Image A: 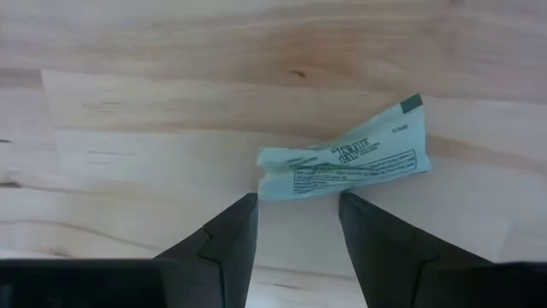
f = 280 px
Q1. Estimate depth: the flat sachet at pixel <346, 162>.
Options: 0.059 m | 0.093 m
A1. 0.093 m

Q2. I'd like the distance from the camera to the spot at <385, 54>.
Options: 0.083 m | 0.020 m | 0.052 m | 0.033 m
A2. 0.083 m

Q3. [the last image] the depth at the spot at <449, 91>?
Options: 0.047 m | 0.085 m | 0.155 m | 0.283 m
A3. 0.085 m

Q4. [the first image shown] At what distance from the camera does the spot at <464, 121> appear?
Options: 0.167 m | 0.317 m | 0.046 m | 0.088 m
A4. 0.088 m

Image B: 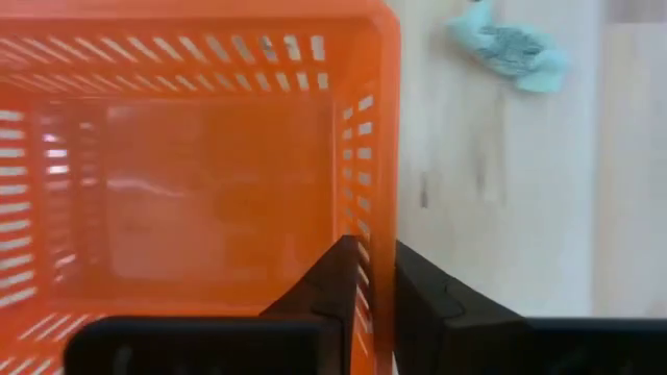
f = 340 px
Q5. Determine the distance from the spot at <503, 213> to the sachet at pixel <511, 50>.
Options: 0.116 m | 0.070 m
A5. 0.070 m

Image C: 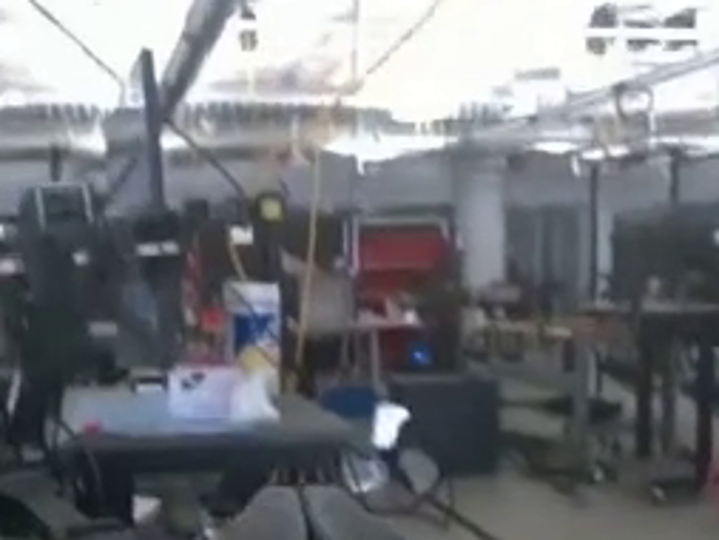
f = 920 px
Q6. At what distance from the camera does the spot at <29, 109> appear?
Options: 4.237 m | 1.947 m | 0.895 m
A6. 4.237 m

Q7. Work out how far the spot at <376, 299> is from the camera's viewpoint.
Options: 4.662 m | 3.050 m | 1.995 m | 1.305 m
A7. 4.662 m

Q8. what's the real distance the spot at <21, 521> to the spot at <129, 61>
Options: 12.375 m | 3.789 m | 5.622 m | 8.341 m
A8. 3.789 m

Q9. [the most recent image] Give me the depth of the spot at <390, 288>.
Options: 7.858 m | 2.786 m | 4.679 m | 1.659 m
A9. 4.679 m

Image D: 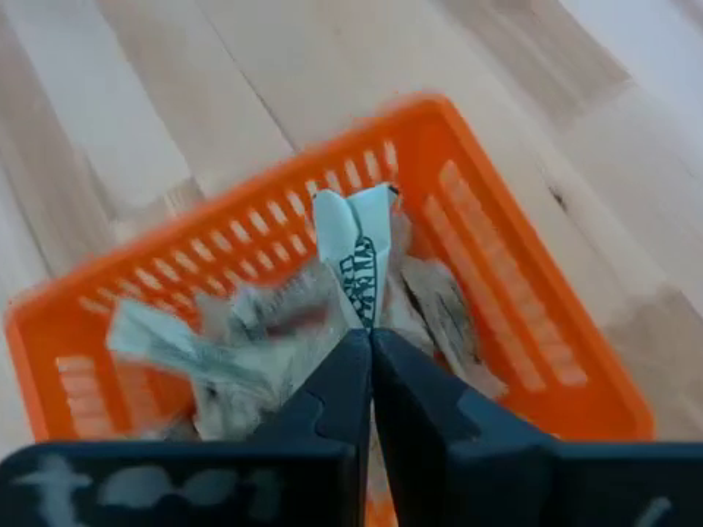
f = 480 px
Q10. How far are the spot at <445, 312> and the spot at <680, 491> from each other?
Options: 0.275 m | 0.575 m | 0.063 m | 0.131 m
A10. 0.131 m

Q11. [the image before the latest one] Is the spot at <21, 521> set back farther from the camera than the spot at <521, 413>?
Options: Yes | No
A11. No

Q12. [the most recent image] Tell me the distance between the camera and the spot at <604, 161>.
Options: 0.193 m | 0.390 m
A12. 0.193 m

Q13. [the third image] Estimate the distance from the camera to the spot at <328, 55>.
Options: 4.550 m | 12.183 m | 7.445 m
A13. 4.550 m

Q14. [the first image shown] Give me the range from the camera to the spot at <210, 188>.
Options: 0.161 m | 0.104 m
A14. 0.104 m

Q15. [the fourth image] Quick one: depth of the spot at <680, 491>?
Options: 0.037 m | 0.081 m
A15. 0.037 m

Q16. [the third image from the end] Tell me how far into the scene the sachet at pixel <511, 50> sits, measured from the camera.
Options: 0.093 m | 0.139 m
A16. 0.139 m

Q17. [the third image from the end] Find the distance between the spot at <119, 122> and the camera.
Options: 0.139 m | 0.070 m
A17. 0.139 m

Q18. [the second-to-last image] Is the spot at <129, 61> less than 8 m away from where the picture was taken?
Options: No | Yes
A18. Yes

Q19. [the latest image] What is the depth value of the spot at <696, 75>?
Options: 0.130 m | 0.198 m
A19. 0.198 m

